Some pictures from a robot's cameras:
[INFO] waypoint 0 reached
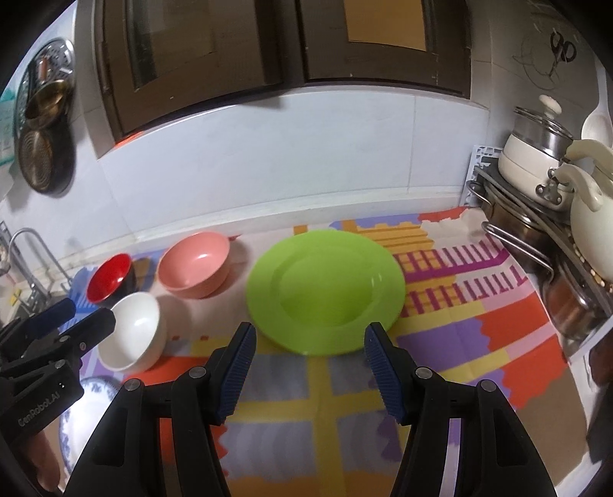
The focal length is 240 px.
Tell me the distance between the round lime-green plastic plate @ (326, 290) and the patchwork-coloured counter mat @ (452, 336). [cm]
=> 17.9 cm.
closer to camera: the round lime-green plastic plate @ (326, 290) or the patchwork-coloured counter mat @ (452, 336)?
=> The patchwork-coloured counter mat.
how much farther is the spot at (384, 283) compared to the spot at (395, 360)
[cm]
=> 21.9 cm.
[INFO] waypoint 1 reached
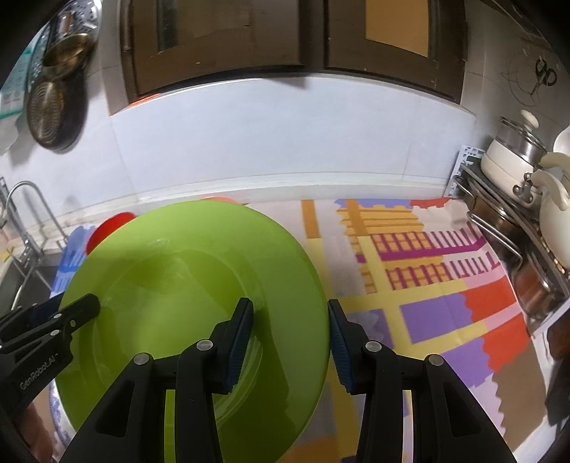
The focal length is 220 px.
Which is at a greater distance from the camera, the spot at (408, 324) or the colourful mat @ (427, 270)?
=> The colourful mat @ (427, 270).
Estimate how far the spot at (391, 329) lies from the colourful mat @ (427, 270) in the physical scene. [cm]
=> 12.7 cm.
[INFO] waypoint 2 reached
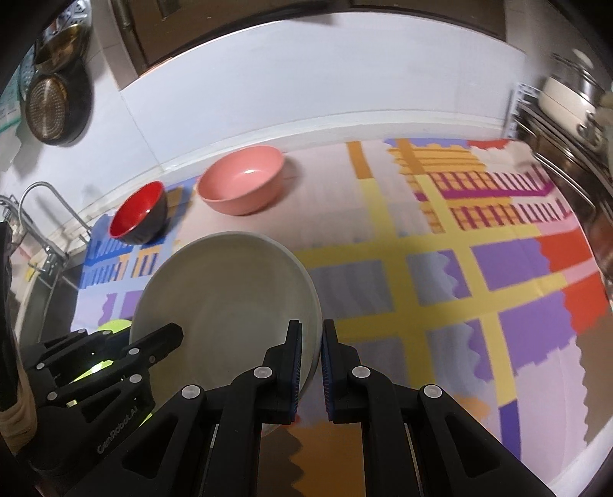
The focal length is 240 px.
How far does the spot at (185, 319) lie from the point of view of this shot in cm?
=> 14.7 cm.
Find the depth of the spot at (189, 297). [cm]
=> 14.8 cm.
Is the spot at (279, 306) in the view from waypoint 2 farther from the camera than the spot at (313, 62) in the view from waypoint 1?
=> Nope.
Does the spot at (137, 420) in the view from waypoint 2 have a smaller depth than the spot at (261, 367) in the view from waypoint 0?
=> Yep.
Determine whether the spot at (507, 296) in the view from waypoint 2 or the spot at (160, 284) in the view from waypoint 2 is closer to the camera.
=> The spot at (160, 284) in the view from waypoint 2.
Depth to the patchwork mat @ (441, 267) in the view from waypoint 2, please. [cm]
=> 21.6 cm.
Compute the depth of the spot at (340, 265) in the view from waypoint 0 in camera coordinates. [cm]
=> 34.2 cm.
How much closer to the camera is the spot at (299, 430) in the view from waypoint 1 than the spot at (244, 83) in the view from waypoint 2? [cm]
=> 19.4 cm.
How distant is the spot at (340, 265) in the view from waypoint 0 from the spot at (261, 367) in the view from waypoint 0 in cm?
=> 18.0 cm.
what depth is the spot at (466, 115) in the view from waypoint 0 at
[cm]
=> 29.3 cm.
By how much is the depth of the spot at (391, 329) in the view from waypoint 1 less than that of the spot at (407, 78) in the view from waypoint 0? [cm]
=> 6.6 cm.
